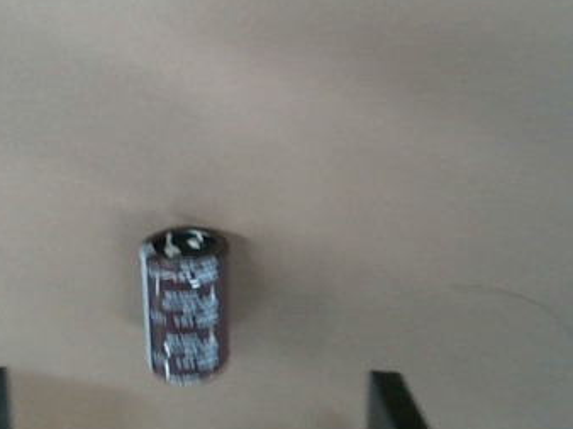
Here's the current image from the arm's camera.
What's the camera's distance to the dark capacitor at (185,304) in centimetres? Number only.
22.0

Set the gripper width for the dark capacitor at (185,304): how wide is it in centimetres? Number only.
2.9

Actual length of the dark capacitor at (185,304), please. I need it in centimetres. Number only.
5.5

